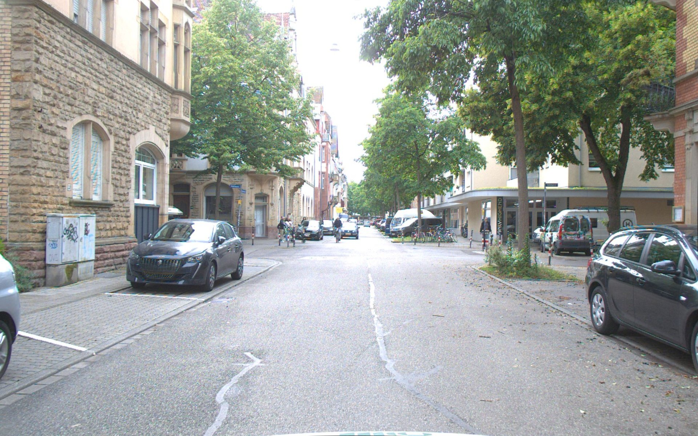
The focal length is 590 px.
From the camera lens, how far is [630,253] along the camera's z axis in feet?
25.7

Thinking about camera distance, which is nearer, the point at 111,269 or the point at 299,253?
the point at 111,269

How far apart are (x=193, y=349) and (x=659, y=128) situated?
49.2ft

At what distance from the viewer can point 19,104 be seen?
448 inches

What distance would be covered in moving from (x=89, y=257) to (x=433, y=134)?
3136cm

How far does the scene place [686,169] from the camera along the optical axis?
1557cm

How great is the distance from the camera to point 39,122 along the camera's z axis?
1169cm

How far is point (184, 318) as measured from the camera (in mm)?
9319

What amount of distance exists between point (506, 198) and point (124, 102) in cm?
2924

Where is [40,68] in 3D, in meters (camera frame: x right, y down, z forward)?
(-6.27, -2.79, 11.73)

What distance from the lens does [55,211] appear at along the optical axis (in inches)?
484

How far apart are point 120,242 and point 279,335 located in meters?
9.19

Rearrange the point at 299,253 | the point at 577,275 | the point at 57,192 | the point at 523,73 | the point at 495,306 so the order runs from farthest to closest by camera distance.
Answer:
the point at 299,253 > the point at 577,275 > the point at 523,73 > the point at 57,192 > the point at 495,306

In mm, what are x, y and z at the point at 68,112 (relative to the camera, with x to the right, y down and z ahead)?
(-6219, -2106, 12741)

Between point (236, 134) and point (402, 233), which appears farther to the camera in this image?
point (402, 233)

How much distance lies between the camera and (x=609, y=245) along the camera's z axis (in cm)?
858

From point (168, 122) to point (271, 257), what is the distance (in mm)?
7099

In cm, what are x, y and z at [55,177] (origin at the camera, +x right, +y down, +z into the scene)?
(-626, -75, 1226)

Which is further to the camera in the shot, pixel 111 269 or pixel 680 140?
pixel 680 140

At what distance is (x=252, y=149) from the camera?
33.1 m

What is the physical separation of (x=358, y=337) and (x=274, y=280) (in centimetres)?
764

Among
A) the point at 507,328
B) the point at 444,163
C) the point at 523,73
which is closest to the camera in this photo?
the point at 507,328

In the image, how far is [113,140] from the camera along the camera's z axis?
15.1 m
